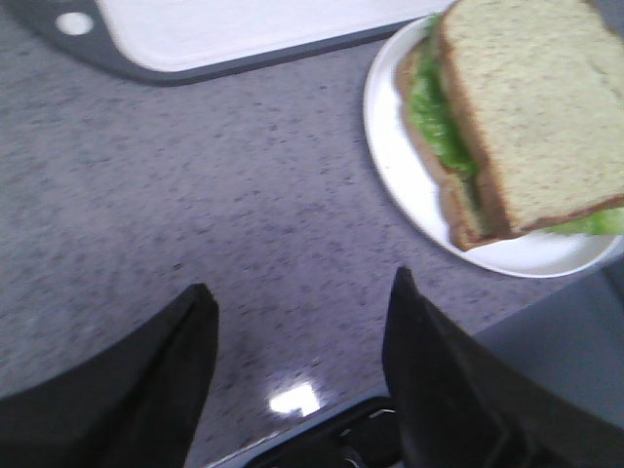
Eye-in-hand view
Operator: Report the point-to-point distance between point column 362, row 134 and point column 360, row 190. (Unit: cm) Answer in JSON.
Robot: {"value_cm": 3.9}
Operator: Which is nearer in depth, point column 393, row 33 or point column 201, row 177? Answer in JSON.
Robot: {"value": "point column 201, row 177"}
Operator: depth from camera for point column 362, row 134
(Unit: cm) Answer in JSON.
Robot: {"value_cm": 30.3}
Operator: Quick sanity check: point column 360, row 190 more than 17 centimetres out from the camera? Answer in JSON.
Robot: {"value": true}
